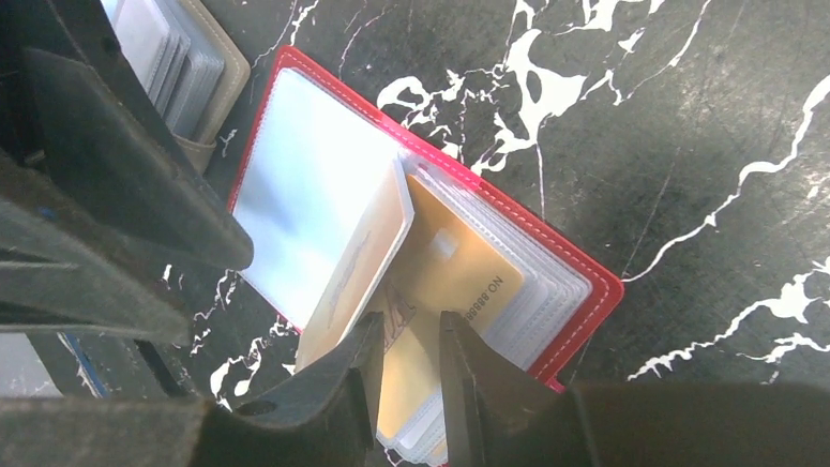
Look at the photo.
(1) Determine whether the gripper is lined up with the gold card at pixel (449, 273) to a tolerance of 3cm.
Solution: Yes.
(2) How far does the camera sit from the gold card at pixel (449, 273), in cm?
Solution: 14.8cm.
